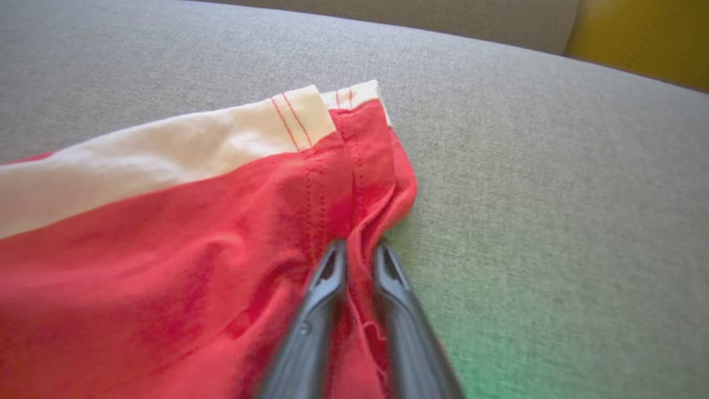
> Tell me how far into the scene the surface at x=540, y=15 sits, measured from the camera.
Close to 25.3 centimeters.
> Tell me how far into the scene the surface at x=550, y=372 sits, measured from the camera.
Close to 8.2 centimeters.
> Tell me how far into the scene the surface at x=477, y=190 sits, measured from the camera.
Close to 10.8 centimeters.
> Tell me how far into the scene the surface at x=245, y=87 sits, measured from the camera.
Close to 14.6 centimeters.
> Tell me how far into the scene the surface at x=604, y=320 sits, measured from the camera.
Close to 8.6 centimeters.
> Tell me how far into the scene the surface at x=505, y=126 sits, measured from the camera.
Close to 12.2 centimeters.
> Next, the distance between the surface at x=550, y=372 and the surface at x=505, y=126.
My estimate is 9.8 centimeters.
